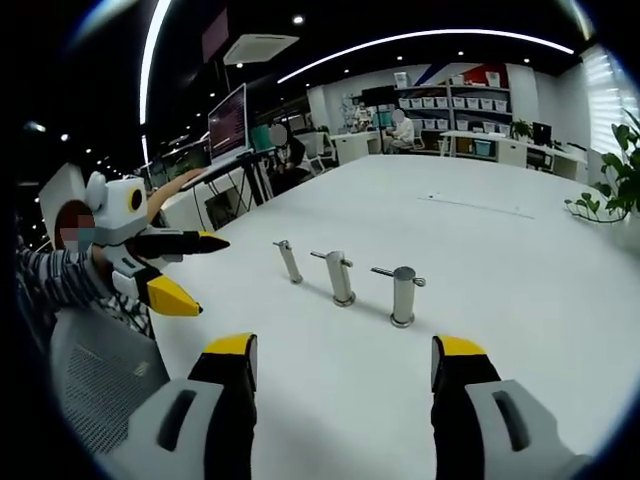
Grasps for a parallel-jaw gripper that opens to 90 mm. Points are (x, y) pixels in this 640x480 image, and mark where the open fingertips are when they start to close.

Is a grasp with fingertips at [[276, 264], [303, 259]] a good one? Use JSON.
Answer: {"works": true}

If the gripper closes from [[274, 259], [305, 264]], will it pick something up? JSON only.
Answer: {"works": true}

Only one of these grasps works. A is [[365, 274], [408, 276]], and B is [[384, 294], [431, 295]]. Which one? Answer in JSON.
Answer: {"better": "B", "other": "misses"}

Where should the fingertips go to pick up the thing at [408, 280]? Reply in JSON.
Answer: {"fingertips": [[371, 299], [440, 290]]}

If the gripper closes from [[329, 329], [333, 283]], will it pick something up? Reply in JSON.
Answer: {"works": false, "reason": "finger_hits_object"}

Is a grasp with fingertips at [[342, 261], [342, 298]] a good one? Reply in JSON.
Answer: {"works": true}

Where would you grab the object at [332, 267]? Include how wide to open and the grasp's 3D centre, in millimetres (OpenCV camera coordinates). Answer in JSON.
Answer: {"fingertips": [[317, 292], [361, 265]], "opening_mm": 60, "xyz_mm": [9, 37, 227]}

